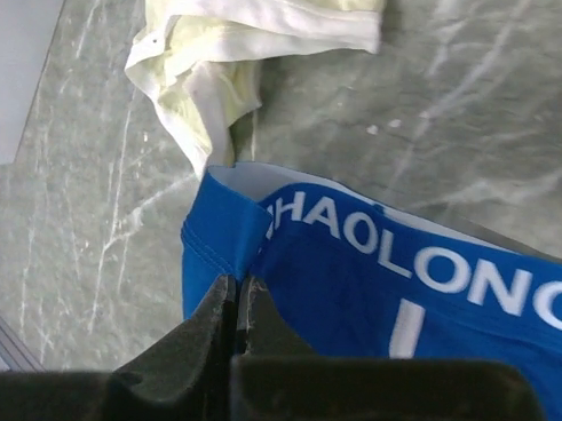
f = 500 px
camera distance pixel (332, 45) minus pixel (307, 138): -0.03 meters
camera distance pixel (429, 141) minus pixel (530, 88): 0.03 meters
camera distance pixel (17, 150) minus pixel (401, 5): 0.30 meters
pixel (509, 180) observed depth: 0.18 meters
